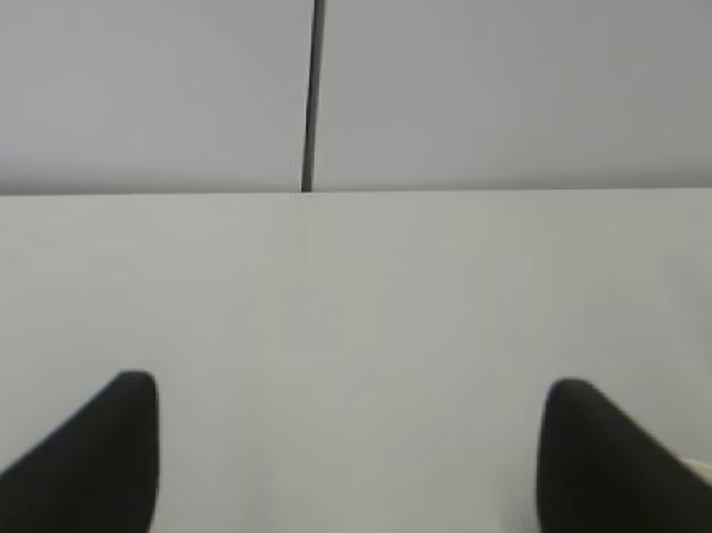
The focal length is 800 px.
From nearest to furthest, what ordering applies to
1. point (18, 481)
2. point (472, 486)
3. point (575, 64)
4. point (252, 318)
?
point (18, 481), point (472, 486), point (252, 318), point (575, 64)

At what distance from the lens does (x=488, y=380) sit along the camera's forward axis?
1.545ft

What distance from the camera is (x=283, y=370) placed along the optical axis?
1.517ft

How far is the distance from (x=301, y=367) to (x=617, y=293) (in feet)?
0.73

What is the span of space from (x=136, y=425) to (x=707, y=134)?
0.64 meters

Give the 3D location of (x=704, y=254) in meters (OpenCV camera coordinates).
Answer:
(0.249, -0.009, 0.586)

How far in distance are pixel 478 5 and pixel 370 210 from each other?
16.4 cm

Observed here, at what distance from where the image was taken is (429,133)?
60.3 cm

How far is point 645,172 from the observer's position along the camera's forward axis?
2.180ft

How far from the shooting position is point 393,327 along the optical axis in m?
0.50

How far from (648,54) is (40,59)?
43.0 cm

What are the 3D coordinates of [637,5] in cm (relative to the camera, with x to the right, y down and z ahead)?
(19.9, -18.5, 56.4)

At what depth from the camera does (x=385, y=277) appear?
534mm

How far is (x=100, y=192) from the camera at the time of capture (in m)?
0.59

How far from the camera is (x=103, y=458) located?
0.316 feet

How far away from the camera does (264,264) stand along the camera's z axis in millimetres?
534

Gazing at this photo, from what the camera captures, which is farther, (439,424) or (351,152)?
(351,152)

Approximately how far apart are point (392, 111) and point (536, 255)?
5.76 inches

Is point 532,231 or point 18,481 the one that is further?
point 532,231

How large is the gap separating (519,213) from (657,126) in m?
0.14

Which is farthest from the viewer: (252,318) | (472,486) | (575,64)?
(575,64)

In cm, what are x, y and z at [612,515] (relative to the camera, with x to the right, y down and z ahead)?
(2.9, 2.8, 9.6)

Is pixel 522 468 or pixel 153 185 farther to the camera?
pixel 153 185
